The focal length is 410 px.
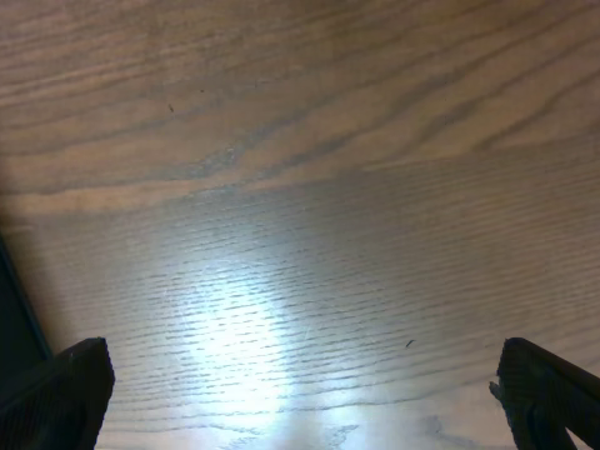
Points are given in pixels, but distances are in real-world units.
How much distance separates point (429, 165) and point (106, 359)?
0.20 m

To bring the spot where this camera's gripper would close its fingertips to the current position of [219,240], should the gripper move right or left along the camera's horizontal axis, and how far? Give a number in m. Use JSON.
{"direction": "left", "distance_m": 0.052}

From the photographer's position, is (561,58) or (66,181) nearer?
(561,58)

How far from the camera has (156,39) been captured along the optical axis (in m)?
0.23

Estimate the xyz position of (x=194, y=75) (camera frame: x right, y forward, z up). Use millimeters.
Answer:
(-62, 236, 87)

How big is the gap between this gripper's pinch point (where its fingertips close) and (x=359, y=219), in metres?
0.17

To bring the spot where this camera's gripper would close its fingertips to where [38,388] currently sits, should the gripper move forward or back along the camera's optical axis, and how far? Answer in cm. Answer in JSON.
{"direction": "back", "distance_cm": 2.4}

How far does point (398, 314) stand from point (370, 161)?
102 mm

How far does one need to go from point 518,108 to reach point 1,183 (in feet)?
1.05

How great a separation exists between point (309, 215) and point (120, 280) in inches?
5.32

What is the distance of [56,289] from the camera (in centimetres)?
27.7

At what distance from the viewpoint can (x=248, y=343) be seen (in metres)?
0.28

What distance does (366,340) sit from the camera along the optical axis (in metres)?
0.27

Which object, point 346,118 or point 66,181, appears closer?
point 346,118

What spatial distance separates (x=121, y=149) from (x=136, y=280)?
8.7 centimetres

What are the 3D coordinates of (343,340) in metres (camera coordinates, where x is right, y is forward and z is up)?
(0.029, 0.275, -0.078)

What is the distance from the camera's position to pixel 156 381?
292mm

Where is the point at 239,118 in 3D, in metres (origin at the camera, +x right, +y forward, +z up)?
(-0.036, 0.241, 0.063)

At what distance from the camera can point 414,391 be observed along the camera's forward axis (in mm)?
282

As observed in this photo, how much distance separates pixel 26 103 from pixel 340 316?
238mm

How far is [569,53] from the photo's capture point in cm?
22.1

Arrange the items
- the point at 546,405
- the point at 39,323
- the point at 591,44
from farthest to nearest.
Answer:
the point at 39,323 → the point at 591,44 → the point at 546,405

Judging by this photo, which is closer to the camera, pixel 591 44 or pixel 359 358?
pixel 591 44

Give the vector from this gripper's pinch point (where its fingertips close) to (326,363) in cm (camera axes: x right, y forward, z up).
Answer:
(1.8, 18.5, -6.1)

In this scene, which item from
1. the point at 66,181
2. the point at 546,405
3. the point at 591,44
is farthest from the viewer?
the point at 66,181

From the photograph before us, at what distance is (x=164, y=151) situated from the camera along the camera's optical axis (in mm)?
248

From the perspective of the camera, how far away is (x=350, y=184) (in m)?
0.25
